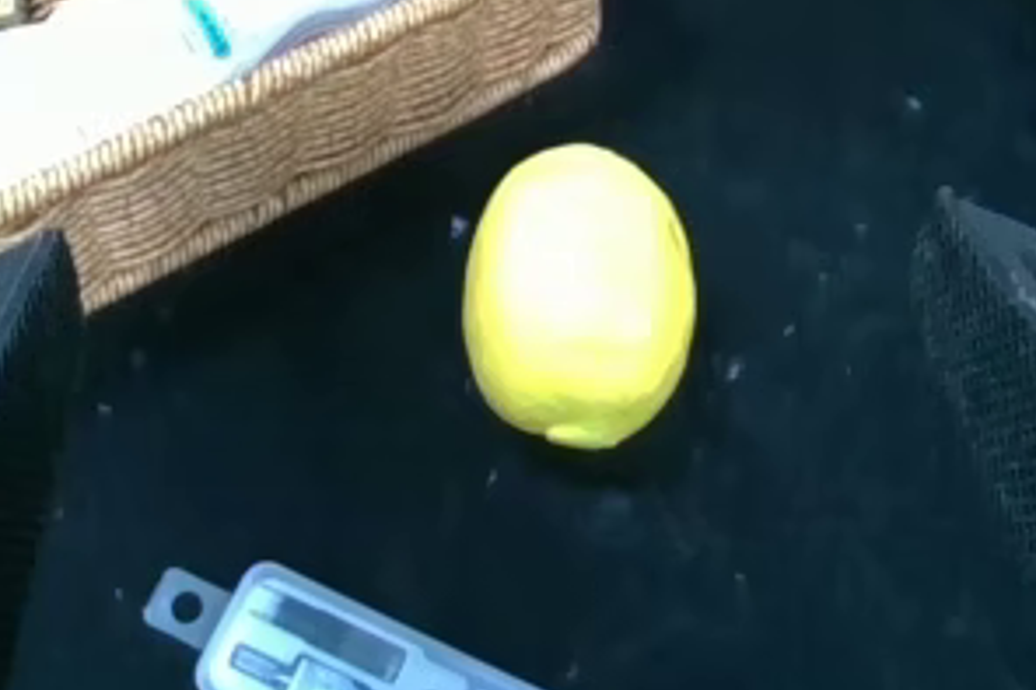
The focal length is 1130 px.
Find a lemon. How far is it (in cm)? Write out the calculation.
Location: (579, 260)
Endpoints: (579, 145), (579, 446)
Span in the image = 446 - 145 = 301 px
Actual span ≈ 7.8 cm
Distance = focal length · actual span / span in the image = 1130 · 7.8 / 301 = 29.3 cm
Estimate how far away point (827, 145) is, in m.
0.366
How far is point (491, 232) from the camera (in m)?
0.289
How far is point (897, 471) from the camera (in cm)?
31.5
